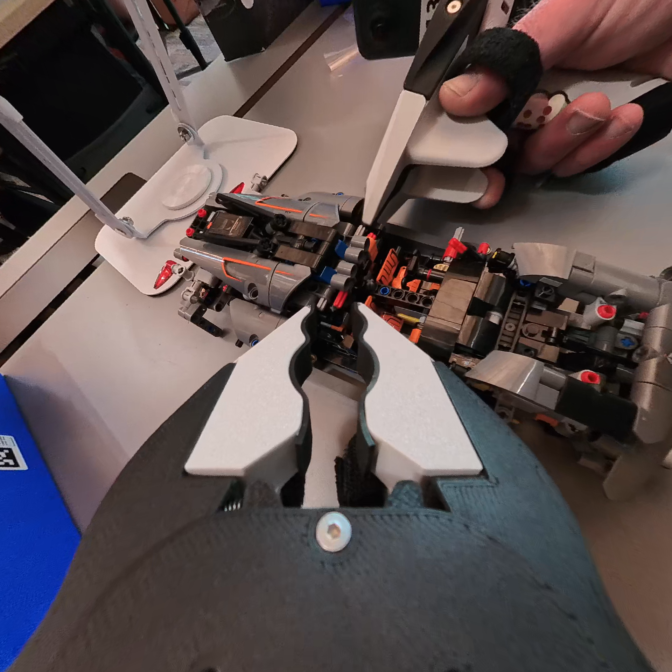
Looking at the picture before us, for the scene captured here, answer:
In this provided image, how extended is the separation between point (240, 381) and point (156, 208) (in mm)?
321

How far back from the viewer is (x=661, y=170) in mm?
173

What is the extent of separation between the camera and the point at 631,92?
0.465 feet

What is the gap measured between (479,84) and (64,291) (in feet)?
1.378

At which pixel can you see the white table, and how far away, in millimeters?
(120, 363), 243 millimeters

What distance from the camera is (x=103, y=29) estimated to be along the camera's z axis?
2.402 feet

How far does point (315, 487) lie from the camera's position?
0.161m

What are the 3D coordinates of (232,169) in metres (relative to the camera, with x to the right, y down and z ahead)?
(-0.111, -0.178, 0.302)

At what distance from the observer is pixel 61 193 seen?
2.789 ft

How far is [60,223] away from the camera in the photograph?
14.81 inches

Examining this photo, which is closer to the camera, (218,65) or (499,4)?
(499,4)

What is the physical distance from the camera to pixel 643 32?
12.7 cm

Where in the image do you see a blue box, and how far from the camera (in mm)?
[21, 509], 177 mm

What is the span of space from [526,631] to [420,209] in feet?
0.744

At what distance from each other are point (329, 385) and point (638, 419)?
5.41 inches

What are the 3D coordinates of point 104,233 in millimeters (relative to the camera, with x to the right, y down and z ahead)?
(-269, -119, 326)

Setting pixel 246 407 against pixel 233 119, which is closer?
pixel 246 407

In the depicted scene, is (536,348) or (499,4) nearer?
(536,348)

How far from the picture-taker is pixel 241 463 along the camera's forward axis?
0.064 metres
